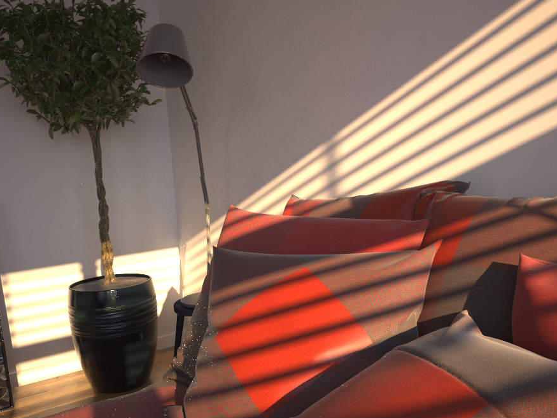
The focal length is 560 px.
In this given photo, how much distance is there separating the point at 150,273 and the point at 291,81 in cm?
161

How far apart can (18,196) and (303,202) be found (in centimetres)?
172

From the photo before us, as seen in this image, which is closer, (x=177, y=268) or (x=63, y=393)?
(x=63, y=393)

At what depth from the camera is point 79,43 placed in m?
2.62

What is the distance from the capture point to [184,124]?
3.27 m

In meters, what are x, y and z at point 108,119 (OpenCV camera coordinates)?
(-0.89, -0.46, 2.98)

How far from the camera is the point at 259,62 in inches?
101

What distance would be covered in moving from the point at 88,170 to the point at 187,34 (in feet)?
3.05

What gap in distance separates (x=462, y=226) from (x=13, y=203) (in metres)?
2.44

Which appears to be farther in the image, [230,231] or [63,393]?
[63,393]

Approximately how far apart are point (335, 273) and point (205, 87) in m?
1.95

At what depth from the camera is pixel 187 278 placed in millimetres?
3470

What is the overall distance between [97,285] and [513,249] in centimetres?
221

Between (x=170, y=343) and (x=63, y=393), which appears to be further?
(x=170, y=343)

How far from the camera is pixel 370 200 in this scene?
1.73m

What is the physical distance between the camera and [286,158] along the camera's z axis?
97.8 inches

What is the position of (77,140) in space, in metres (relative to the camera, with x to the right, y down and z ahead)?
(-1.11, -0.38, 3.15)

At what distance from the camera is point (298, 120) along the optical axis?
7.81 feet

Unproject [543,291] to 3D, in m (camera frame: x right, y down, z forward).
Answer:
(0.48, 0.15, 1.00)

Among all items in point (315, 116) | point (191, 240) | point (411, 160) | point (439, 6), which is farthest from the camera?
point (191, 240)

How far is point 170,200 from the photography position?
3.47 m

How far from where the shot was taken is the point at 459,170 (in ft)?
5.69

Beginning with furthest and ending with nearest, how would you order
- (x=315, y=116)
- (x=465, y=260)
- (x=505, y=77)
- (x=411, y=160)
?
(x=315, y=116), (x=411, y=160), (x=505, y=77), (x=465, y=260)
